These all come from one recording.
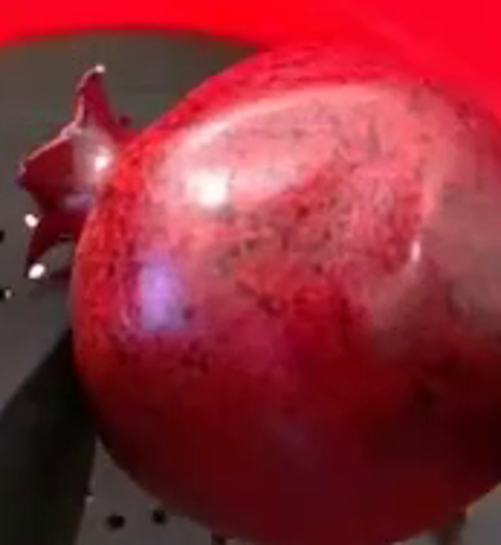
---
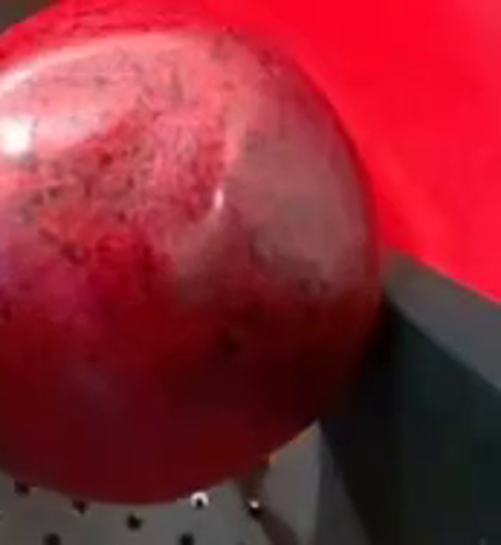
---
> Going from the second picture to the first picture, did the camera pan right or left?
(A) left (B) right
A
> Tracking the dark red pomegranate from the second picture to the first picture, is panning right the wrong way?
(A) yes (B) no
B
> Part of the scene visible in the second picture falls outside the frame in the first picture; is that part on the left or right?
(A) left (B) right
B
